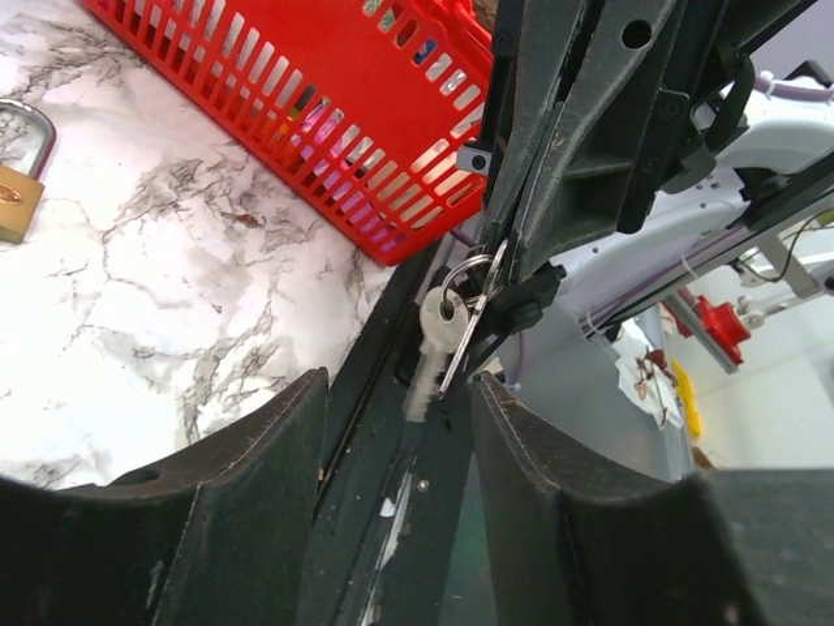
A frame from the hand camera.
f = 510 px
Query: Is the padlock located at x=16, y=210 leftward or rightward of the gripper?
Result: Left
Query: Would the gripper still be short of the padlock located at x=16, y=210 after advancing 9 cm in the direction it points? (yes/no)
Result: Yes
